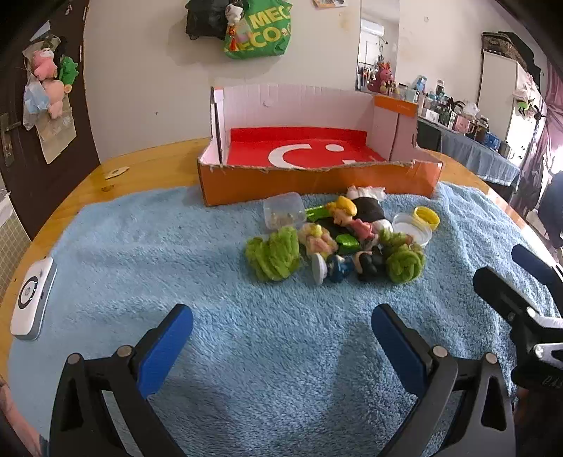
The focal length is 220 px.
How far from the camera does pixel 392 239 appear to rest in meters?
0.138

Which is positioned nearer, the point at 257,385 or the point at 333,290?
the point at 257,385

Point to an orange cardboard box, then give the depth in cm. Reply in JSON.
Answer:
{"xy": [316, 183], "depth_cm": 19.1}

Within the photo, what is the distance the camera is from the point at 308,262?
152mm

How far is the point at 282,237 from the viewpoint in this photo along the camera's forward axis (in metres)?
0.133

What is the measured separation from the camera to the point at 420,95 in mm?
859

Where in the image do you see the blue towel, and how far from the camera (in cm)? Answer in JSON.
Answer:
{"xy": [210, 281], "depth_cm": 13.8}

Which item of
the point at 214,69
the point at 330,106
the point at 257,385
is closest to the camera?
the point at 257,385

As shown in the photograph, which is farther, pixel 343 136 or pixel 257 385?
pixel 343 136

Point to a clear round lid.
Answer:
(411, 229)

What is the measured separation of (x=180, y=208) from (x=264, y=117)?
0.755 feet

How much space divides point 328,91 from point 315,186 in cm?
24.4

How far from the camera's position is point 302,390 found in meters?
0.090

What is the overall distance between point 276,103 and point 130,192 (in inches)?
10.67

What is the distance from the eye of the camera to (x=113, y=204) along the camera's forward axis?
0.208 m

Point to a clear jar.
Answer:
[283,210]

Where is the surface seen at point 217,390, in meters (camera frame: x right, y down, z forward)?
(-0.032, 0.073, 0.087)

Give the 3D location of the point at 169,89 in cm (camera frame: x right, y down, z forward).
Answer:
(-64.9, -88.5, 87.0)

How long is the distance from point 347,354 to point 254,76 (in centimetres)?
130.9

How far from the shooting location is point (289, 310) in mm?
125

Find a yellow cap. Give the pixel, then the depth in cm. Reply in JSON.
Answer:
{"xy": [426, 217], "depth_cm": 18.9}

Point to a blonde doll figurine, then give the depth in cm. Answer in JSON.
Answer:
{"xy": [348, 218], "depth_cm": 15.6}

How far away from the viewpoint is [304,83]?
998 mm
